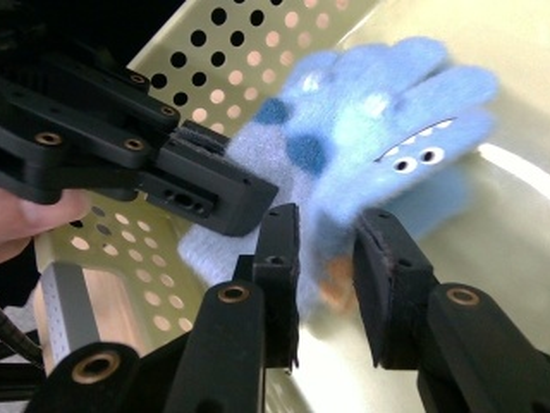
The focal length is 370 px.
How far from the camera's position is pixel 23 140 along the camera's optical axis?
9.4cm

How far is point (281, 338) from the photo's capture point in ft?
0.23

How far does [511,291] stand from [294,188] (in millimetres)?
95

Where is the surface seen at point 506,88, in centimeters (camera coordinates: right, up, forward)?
(10.8, 5.5, 17.0)

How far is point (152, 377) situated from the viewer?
0.06m

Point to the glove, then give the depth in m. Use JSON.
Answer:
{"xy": [363, 129], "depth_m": 0.121}

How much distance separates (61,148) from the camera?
0.10 m

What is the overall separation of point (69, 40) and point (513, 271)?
0.19 m

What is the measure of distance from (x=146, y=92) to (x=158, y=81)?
0.195 ft

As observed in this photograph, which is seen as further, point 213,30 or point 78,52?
point 213,30

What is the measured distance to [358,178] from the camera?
0.356ft

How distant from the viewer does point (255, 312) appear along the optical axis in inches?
2.22

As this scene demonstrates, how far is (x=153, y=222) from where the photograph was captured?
0.24 metres

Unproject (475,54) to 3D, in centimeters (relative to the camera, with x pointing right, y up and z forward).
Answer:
(10.1, 7.7, 18.4)

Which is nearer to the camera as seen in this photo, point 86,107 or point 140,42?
point 86,107

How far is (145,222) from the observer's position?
0.23 meters

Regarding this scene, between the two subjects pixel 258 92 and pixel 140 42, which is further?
pixel 140 42

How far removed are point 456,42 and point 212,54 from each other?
13.0cm
